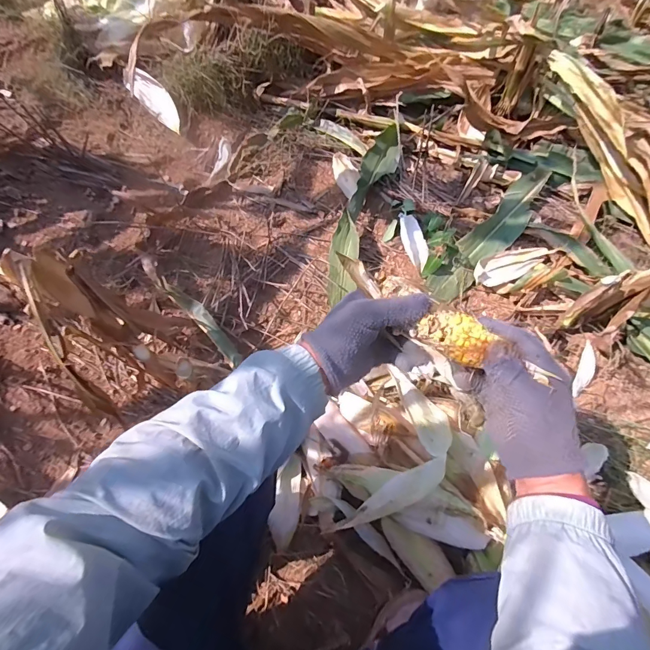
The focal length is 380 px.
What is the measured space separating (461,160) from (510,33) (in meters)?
0.35

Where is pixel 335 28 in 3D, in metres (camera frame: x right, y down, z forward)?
(0.029, -0.830, 1.058)

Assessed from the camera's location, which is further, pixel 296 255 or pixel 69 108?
pixel 69 108

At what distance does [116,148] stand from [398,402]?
3.447 ft

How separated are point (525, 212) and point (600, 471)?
659mm

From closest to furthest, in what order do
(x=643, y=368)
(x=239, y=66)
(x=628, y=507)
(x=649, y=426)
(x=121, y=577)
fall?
(x=121, y=577)
(x=628, y=507)
(x=649, y=426)
(x=643, y=368)
(x=239, y=66)

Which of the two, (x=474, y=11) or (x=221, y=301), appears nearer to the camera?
(x=221, y=301)

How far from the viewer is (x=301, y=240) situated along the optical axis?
3.198 ft

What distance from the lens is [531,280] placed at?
90.9 centimetres

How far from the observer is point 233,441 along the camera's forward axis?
27.6 centimetres

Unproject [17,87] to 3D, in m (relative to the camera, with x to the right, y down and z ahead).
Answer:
(-0.941, -0.729, 1.157)

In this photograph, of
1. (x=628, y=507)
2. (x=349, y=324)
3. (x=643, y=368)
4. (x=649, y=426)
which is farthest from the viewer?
(x=643, y=368)

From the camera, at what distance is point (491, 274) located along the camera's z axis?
38.13 inches

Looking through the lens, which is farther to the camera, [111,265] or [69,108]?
[69,108]

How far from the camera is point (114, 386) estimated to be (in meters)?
0.79

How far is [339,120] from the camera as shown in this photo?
3.844ft

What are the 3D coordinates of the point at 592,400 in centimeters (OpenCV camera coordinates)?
(56.3, 15.9, 79.6)

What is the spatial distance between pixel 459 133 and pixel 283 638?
1.37m

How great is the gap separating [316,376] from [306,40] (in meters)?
1.19

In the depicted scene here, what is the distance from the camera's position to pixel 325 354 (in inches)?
12.72

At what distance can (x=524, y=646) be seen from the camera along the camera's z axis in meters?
0.24

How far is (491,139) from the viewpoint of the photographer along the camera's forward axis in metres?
1.15

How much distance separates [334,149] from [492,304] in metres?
0.62
